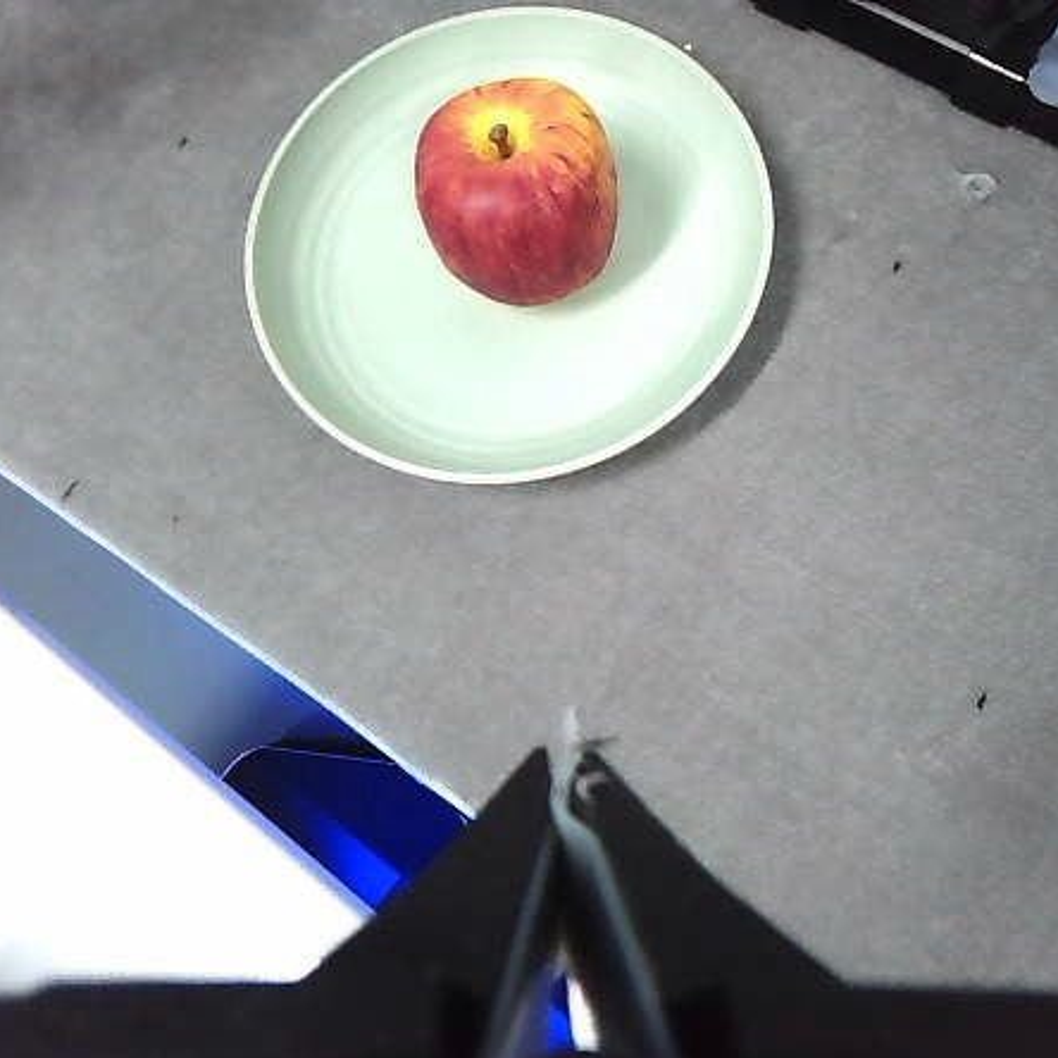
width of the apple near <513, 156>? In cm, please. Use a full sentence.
A grasp on the apple near <513, 156> requires a jaw opening of about 6.9cm.
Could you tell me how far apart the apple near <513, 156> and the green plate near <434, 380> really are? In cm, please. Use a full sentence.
The distance of the apple near <513, 156> from the green plate near <434, 380> is about 9.0cm.
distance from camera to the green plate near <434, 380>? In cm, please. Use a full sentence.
Relative to the camera, the green plate near <434, 380> sits at a depth of 41.3cm.
